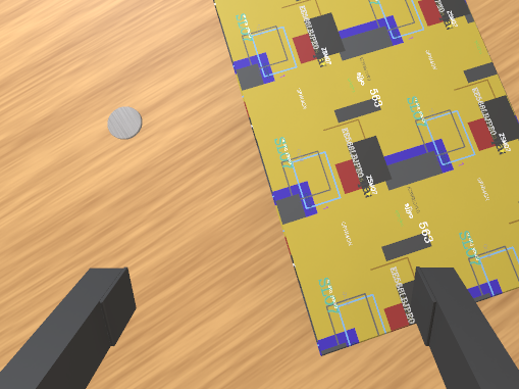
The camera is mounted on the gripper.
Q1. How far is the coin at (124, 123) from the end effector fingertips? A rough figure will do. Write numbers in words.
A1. Thirteen centimetres

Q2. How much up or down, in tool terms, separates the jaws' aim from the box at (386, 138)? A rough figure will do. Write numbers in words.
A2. Up by four centimetres

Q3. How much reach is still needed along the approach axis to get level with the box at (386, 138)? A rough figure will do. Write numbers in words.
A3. Six centimetres

